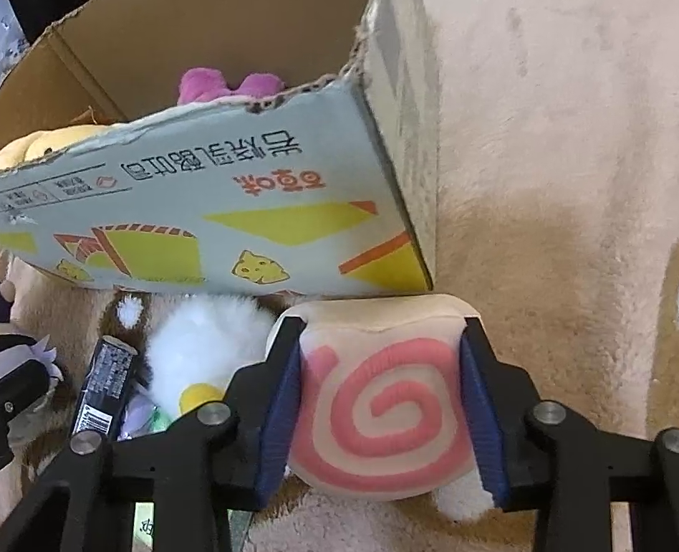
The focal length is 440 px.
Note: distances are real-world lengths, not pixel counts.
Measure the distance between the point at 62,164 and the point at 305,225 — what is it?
0.081 meters

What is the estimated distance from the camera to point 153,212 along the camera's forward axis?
0.450 ft

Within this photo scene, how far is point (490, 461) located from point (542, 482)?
12mm

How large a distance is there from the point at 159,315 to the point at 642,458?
22.2cm

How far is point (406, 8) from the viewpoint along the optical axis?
0.129m

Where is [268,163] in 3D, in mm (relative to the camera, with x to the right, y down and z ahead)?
(-18, -28, 107)

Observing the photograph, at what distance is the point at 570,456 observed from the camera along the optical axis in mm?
64

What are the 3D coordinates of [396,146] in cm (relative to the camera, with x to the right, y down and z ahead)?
(1.5, -3.3, 11.1)

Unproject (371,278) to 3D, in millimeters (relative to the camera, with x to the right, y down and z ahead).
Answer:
(12, 1, 164)

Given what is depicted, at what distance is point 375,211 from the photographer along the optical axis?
0.123 meters

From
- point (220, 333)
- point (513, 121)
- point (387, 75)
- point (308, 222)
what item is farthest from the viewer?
point (513, 121)

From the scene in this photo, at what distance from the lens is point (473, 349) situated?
0.329 ft

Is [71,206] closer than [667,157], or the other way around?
[71,206]

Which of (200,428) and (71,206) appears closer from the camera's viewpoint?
(200,428)

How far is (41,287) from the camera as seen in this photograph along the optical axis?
0.272m

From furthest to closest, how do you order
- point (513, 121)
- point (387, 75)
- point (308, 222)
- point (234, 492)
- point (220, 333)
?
point (513, 121) > point (220, 333) > point (308, 222) > point (387, 75) > point (234, 492)

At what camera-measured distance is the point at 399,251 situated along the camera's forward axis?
144 mm

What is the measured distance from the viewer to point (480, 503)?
147mm

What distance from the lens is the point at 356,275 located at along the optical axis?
164 millimetres

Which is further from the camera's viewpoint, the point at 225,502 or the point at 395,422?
the point at 395,422

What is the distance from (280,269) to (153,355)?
0.062 m

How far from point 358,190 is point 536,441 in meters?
0.075

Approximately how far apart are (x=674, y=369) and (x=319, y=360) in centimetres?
13.7
